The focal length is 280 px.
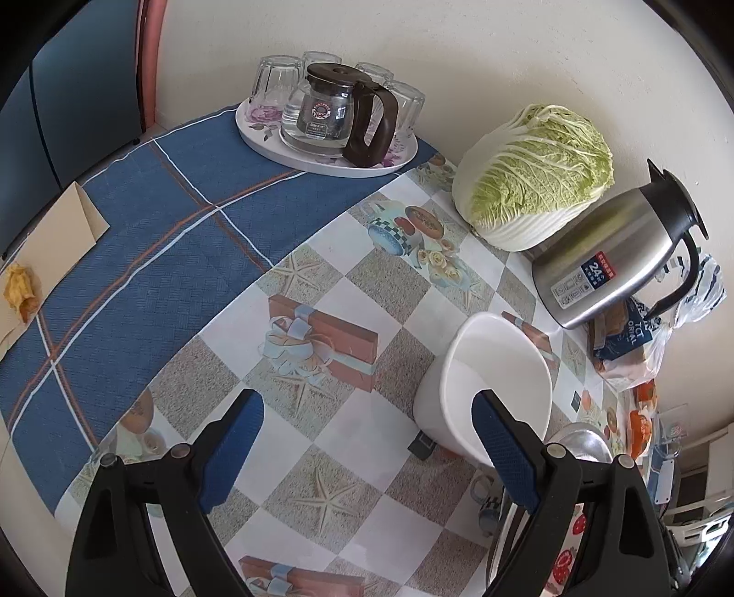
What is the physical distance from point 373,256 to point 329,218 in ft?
0.191

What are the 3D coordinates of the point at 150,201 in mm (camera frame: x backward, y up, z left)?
(-207, 115, 219)

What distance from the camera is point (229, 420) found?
8.6 cm

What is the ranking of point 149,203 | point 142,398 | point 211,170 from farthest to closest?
1. point 211,170
2. point 149,203
3. point 142,398

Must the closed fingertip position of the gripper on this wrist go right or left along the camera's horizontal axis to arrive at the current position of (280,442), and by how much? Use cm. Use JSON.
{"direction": "left", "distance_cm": 5.7}

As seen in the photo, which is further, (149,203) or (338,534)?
(149,203)

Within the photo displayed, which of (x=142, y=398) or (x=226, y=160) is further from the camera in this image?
(x=226, y=160)

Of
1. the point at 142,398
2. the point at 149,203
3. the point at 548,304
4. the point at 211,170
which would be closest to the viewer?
the point at 142,398

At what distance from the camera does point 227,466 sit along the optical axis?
0.074 m

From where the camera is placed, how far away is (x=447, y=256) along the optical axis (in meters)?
0.298

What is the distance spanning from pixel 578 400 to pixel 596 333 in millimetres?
134

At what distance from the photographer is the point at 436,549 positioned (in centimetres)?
16.4

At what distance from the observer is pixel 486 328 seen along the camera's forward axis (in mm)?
204

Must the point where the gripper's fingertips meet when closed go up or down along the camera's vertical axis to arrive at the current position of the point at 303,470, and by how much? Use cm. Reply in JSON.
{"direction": "down", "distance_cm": 7.0}

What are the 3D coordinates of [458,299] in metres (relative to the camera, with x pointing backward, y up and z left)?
(-0.277, 0.017, -0.094)

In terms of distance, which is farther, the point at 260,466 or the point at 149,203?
the point at 149,203

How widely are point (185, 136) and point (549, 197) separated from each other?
44.1cm

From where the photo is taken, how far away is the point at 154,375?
15.7cm

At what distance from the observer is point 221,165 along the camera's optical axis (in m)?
0.254

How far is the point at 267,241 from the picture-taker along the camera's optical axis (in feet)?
0.760

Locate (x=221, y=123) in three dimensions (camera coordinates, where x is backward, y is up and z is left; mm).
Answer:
(-287, 268, 202)

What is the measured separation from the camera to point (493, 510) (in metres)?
0.184

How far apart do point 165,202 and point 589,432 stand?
1.579 feet

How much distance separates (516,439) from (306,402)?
5.80 inches

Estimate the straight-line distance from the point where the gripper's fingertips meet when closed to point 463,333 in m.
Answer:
0.086

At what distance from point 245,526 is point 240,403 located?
11.8 centimetres

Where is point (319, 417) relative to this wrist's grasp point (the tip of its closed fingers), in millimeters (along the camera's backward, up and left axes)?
(-57, -37, 33)
